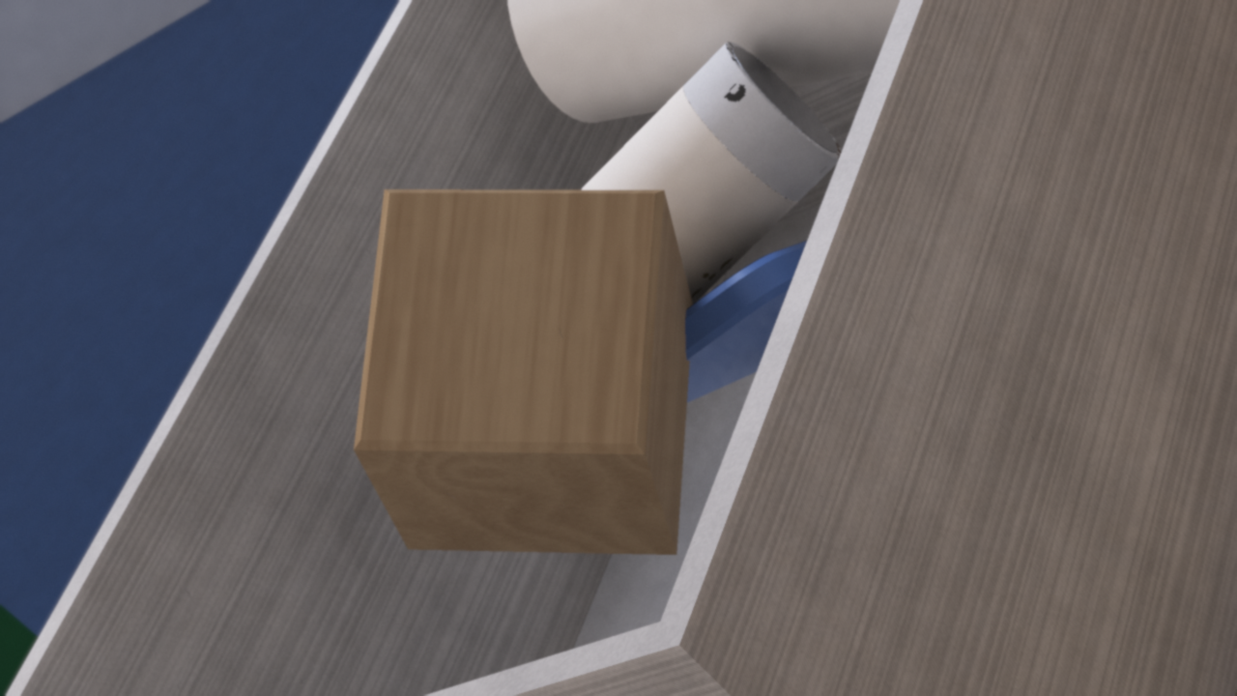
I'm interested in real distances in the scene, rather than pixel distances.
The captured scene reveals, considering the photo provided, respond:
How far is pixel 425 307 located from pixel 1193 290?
14.6 centimetres

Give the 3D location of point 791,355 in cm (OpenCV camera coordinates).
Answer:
(2.7, 0.1, 45.2)

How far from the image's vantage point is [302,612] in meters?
0.624

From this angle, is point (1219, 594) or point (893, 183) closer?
point (893, 183)

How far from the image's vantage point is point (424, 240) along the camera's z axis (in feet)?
1.752

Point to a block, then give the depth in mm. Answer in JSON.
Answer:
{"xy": [527, 370], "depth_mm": 520}

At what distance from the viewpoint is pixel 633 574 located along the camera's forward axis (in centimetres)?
68.8

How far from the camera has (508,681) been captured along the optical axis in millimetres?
439

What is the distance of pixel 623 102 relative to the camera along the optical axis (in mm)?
623

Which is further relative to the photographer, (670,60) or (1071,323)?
(670,60)

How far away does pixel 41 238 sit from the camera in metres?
4.497

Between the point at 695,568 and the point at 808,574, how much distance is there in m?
0.023

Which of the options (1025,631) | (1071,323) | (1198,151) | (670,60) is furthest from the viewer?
(670,60)

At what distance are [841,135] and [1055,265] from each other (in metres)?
0.227

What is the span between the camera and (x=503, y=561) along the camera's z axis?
674mm

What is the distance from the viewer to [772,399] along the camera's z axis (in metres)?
0.445

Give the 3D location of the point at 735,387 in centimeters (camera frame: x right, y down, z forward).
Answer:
(2.9, 1.0, 71.9)

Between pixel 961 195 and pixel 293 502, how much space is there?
0.194 metres
